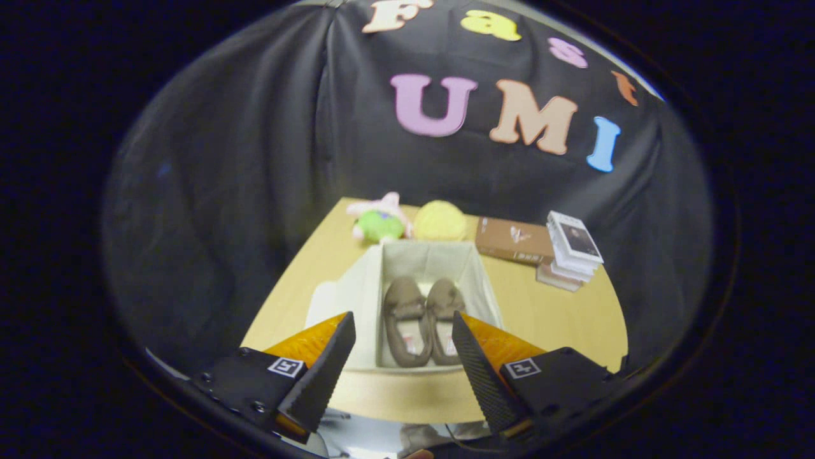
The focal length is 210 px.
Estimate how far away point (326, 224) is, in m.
0.71
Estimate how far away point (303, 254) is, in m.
0.59
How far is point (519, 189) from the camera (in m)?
0.80
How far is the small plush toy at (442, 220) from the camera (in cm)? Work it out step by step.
True size: about 15.2 cm
Endpoints: (414, 219), (465, 221)
Size in the image = sqrt((465 - 414)^2 + (221 - 219)^2) = 51 px
Depth = focal length * true size / size in the image = 210 * 15.2 / 51 = 62.6 cm
